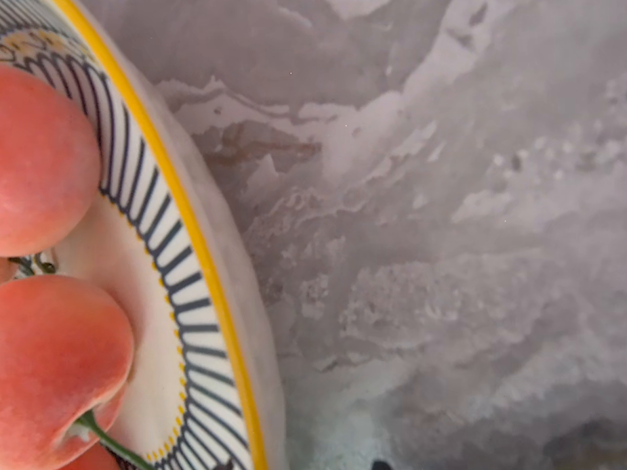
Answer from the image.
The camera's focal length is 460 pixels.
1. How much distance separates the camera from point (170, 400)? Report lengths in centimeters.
13.8 cm
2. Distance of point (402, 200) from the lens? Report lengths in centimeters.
9.0 cm
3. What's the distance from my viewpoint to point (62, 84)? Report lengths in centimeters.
12.8 cm
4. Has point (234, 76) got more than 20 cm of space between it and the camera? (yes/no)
no
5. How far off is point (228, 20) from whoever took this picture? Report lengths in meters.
0.106 m
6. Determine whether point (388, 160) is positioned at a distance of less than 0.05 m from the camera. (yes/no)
no
